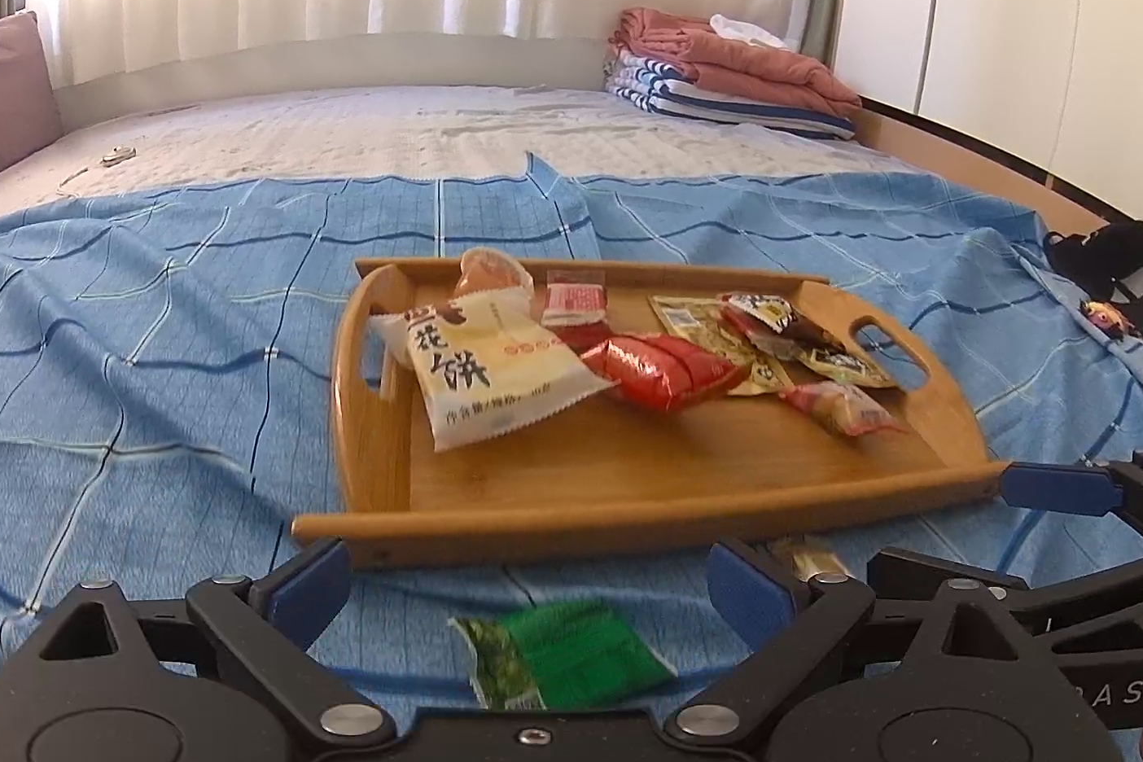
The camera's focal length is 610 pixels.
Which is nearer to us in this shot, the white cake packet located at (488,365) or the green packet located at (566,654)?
green packet
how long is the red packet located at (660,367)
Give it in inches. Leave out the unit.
2.7
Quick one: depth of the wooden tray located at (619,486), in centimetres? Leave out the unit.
27.1
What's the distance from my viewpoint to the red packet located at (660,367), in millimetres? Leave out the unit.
285
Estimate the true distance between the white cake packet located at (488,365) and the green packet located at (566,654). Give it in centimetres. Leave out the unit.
15.0
